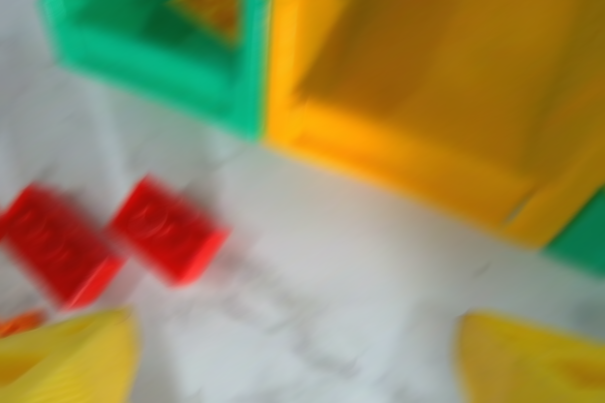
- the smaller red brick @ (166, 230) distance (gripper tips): 0.117 m
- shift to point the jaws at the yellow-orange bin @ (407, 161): 0.042 m right, 0.011 m up
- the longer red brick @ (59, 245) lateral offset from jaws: 0.120 m left
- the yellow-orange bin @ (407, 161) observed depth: 0.156 m
